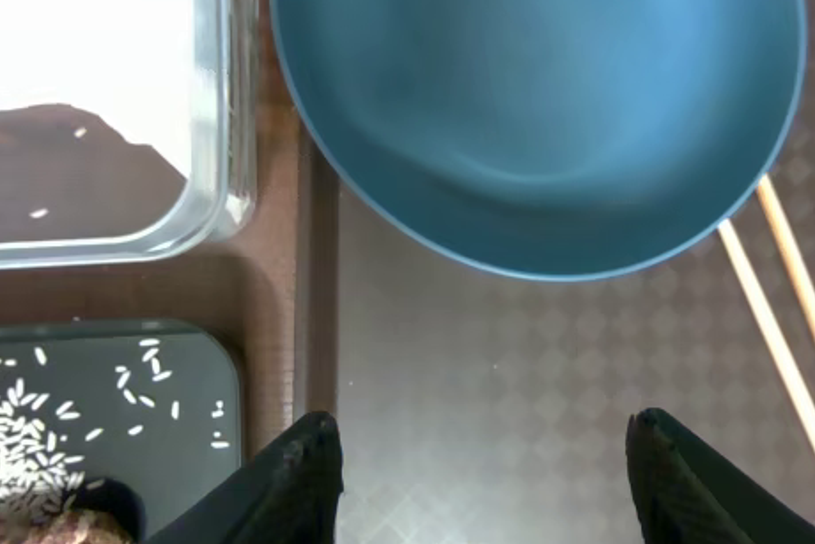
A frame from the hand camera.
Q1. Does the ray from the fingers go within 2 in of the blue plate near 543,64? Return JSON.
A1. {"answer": true}

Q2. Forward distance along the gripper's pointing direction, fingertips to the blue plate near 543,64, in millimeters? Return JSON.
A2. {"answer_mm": 193}

